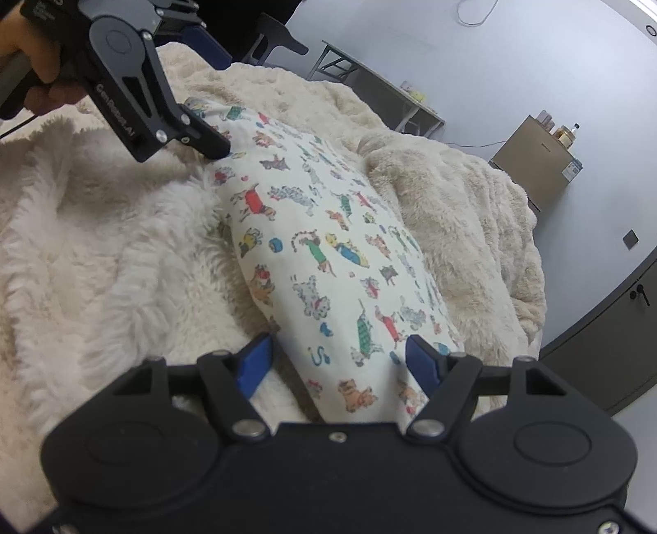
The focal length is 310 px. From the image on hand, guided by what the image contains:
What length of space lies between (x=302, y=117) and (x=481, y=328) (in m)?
0.624

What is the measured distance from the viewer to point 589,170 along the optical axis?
4.092ft

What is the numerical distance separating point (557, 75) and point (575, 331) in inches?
62.40

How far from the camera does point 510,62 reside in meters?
1.387

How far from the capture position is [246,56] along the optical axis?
1.423m

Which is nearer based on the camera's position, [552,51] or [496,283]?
[496,283]

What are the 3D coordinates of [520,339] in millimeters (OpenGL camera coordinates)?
(241, -89, -347)

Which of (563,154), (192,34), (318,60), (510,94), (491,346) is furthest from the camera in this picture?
(318,60)

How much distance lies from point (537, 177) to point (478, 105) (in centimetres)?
74.8

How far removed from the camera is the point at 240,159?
18.1 centimetres

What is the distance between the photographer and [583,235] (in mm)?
1345

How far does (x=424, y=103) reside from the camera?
1.749 metres

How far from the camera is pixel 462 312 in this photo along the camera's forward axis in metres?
0.319

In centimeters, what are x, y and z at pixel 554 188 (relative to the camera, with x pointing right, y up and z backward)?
(102.4, 39.9, -114.6)

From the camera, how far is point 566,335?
147.3 centimetres

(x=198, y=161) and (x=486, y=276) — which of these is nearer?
(x=198, y=161)

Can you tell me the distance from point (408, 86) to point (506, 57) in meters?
0.756

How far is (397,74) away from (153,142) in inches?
92.75

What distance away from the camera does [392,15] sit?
71.03 inches

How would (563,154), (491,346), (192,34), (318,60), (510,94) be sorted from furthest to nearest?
(318,60) > (510,94) > (563,154) > (491,346) > (192,34)

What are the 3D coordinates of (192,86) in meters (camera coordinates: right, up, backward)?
(-0.337, 0.430, -0.551)

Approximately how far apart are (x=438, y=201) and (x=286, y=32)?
139.4 centimetres

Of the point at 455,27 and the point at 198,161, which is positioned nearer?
the point at 198,161
